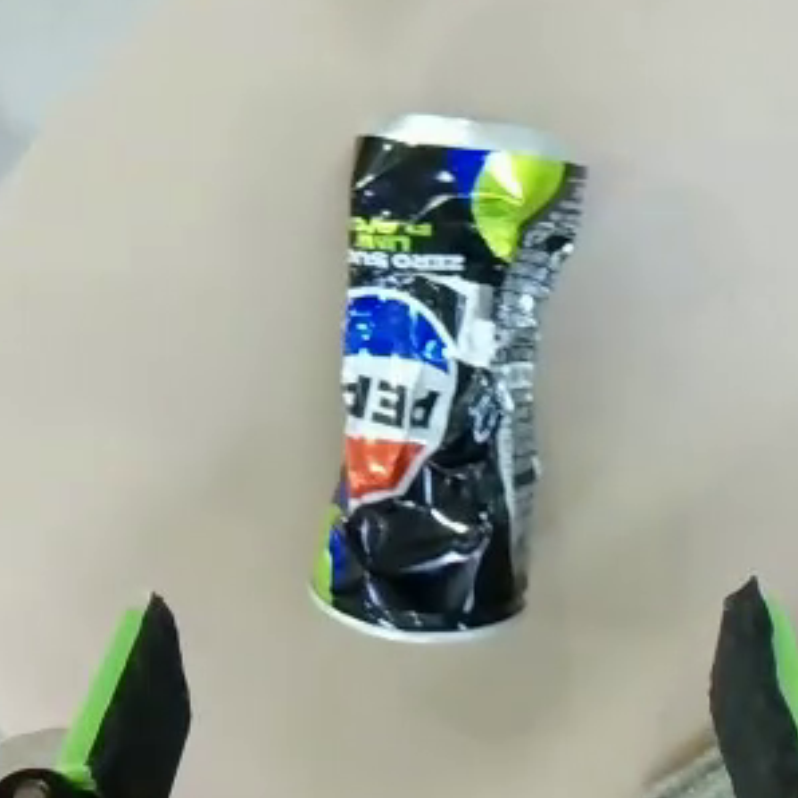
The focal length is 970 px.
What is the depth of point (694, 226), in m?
0.231
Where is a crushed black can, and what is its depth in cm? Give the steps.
Location: (464, 226)
Edges: (416, 639), (474, 120)
Apparent span = √((474 - 416)² + (639 - 120)²) = 522 px
True span ≈ 10.8 cm
Distance from the camera = focal length · true span / apparent span = 970 · 10.8 / 522 = 20.1 cm
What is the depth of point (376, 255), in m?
0.199
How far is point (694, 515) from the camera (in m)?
0.241
